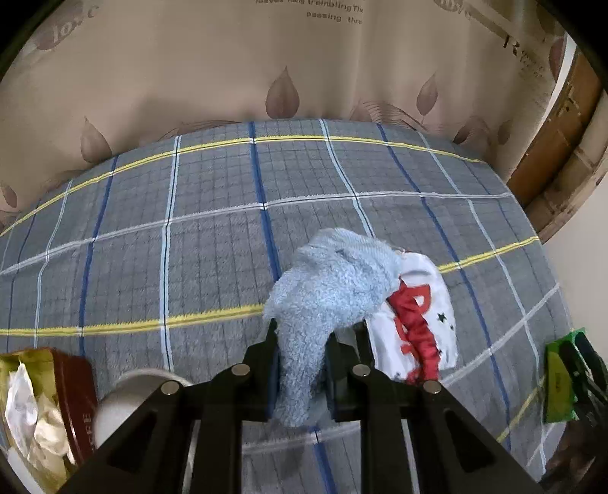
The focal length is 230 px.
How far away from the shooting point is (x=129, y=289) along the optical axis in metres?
0.173

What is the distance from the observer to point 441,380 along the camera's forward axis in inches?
6.40

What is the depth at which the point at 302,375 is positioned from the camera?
87mm

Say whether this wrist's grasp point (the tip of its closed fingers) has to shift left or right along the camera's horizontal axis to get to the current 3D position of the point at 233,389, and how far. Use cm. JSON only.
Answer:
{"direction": "left", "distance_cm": 2.1}

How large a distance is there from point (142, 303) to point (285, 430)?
159 mm

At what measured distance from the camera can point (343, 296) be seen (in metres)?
0.101

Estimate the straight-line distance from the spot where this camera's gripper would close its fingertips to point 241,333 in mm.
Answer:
64

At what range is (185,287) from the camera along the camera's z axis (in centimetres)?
18.3

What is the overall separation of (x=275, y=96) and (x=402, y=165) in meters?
0.209

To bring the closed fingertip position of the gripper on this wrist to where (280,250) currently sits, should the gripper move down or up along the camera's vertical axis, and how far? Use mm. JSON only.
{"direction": "up", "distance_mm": 45}

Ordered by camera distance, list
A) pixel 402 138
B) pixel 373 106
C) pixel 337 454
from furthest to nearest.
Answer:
pixel 402 138 → pixel 373 106 → pixel 337 454

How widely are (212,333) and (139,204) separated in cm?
17.5

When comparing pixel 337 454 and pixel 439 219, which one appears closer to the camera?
pixel 337 454

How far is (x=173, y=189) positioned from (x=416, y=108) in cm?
41.8

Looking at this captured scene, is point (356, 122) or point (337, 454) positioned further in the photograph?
point (356, 122)

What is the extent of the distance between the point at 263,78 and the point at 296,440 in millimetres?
386

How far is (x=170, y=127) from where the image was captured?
24.5 cm

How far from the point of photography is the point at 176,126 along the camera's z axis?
0.817ft

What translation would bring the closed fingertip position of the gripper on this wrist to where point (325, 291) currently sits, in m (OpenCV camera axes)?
(0.011, -0.022, -0.029)

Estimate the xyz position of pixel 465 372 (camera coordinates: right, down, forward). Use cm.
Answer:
(16.2, 10.8, 16.6)

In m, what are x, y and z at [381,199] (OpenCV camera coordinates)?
(0.097, -0.074, 0.258)

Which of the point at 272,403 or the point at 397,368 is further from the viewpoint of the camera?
the point at 397,368

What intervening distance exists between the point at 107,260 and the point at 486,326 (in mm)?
417

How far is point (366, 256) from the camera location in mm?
110

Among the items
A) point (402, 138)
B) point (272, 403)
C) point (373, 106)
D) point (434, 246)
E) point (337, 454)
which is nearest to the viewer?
point (272, 403)

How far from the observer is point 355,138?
30.4 centimetres

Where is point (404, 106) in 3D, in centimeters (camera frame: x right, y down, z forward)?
(18.4, -27.5, 31.5)
